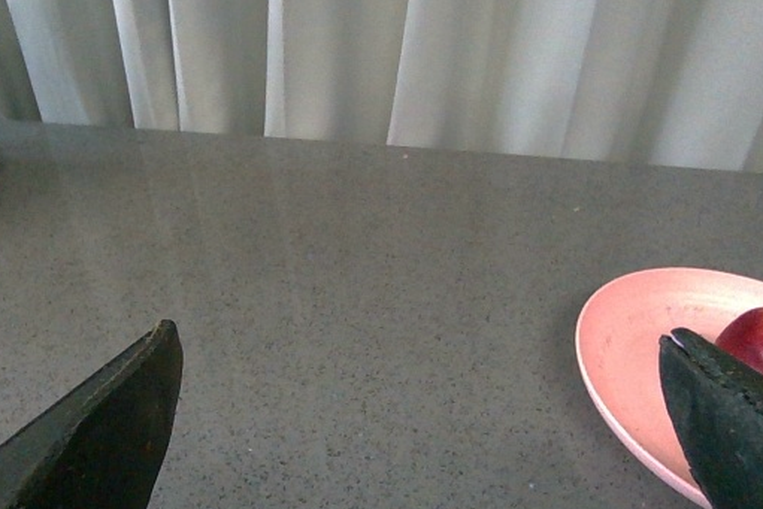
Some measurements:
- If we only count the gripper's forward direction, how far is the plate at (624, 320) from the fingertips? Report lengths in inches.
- 10.9 inches
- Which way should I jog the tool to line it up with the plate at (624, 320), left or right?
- right
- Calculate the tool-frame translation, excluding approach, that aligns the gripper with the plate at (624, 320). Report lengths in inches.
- right by 7.6 inches and down by 8.8 inches
